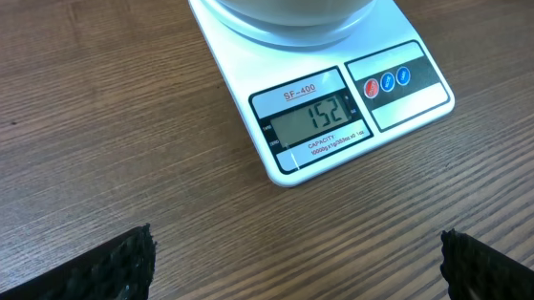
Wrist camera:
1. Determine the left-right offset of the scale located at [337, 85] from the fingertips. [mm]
right by 22mm
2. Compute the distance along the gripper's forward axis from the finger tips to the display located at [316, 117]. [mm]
115mm
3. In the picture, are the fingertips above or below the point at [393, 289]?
above
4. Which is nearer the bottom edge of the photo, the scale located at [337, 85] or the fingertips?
the fingertips
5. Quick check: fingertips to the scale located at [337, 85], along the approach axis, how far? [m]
0.13m
